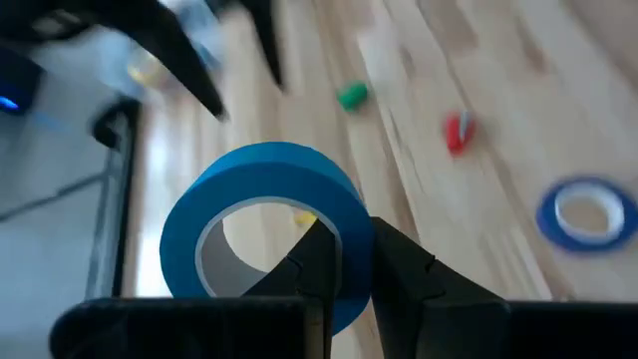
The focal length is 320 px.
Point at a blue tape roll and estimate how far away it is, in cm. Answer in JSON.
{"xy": [594, 188], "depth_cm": 25.8}
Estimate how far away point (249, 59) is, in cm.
52.4
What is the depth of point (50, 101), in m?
2.69
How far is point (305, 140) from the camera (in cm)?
42.1
